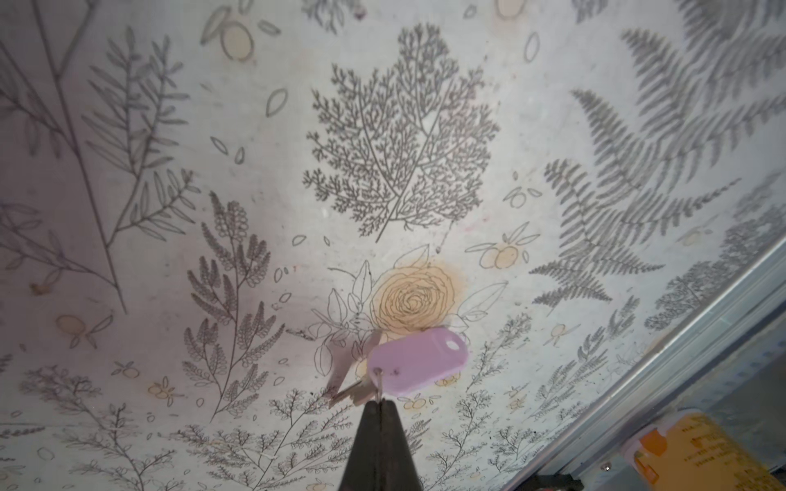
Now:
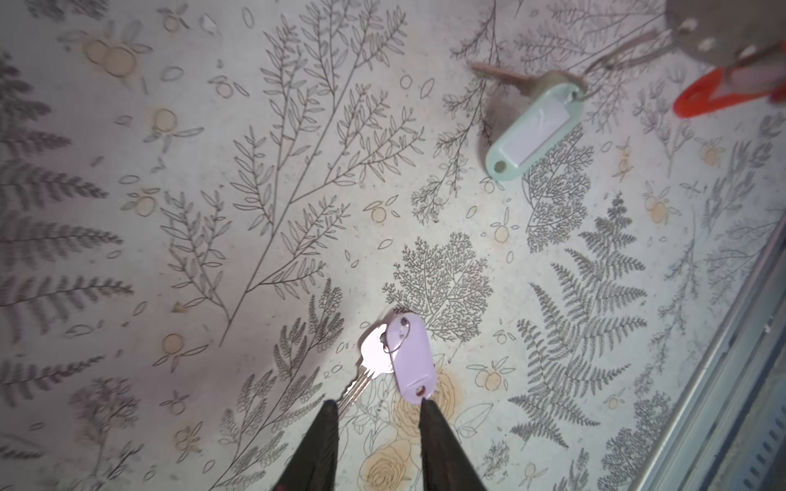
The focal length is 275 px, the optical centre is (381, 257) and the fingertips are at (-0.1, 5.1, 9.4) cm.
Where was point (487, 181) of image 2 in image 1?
out of view
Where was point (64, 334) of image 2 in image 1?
out of view
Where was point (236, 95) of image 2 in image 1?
out of view
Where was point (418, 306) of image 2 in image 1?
[370, 191]
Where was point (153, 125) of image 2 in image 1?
out of view
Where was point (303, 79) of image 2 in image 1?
out of view
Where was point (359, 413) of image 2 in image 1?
[334, 331]
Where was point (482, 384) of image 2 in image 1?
[491, 265]
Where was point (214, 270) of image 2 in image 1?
[39, 232]
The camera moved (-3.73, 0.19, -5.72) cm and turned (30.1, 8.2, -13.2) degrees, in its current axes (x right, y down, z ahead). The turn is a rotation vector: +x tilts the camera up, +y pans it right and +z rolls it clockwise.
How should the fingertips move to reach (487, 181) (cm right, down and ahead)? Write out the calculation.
Same point in image 1: out of view, so can't triangulate
Depth ≈ 15.1 cm
Right of the camera ≈ 5.8 cm
Down from the camera ≈ -3.9 cm
Offset = (right, down, depth) − fingertips = (5.8, -3.9, 15.1) − (-0.1, 5.1, 9.4) = (5.9, -9.0, 5.7) cm
Would closing now pinch that exact spot? no
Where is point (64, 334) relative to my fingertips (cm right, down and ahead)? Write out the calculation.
Same point in image 1: out of view, so can't triangulate
Depth ≈ 11.1 cm
Right of the camera ≈ -12.9 cm
Down from the camera ≈ 2.9 cm
Offset = (right, down, depth) − fingertips = (-12.9, 2.9, 11.1) − (-0.1, 5.1, 9.4) = (-12.8, -2.2, 1.7) cm
Would closing now pinch that exact spot? no
